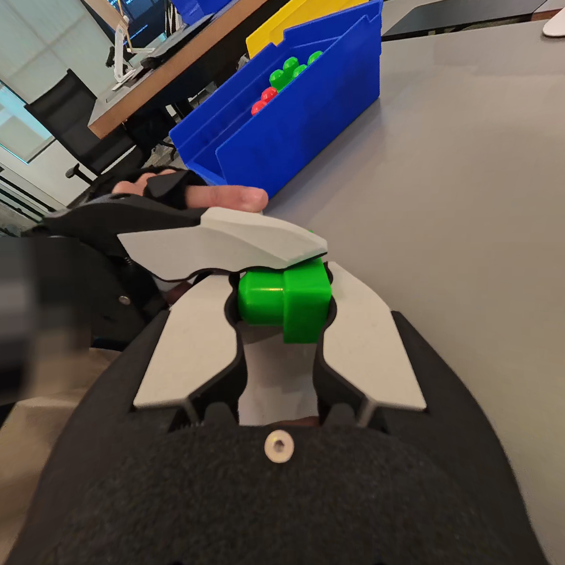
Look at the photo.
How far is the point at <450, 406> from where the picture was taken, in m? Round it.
~0.06 metres.
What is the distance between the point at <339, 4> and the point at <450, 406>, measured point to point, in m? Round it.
~0.78 metres.
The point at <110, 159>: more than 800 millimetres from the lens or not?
Yes.
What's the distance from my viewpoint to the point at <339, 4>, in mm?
~510 millimetres.
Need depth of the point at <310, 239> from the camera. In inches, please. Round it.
~4 inches.
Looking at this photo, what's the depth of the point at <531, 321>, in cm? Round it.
~15 centimetres.
